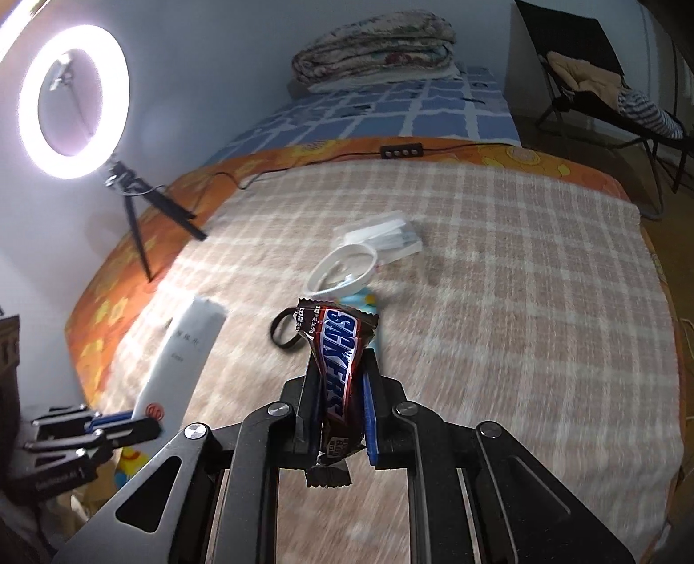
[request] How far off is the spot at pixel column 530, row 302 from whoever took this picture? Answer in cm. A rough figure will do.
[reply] 19cm
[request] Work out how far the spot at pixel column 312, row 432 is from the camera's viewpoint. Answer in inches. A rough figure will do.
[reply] 3in
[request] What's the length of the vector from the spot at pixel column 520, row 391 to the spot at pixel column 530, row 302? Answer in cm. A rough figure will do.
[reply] 8cm
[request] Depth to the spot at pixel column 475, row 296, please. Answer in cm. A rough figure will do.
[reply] 21cm
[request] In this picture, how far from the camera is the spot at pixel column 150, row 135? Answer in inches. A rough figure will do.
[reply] 24in
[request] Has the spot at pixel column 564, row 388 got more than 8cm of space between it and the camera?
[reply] yes
